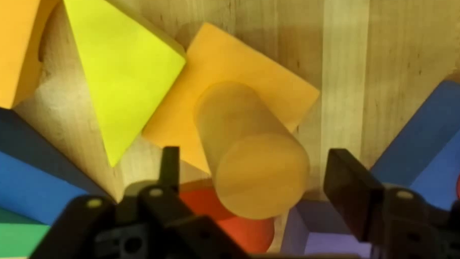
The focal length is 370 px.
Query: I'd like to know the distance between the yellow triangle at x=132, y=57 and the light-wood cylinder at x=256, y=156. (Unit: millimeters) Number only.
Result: 82
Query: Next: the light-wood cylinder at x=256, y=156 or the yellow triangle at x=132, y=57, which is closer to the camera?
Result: light-wood cylinder
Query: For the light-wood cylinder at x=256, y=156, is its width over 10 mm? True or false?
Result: True
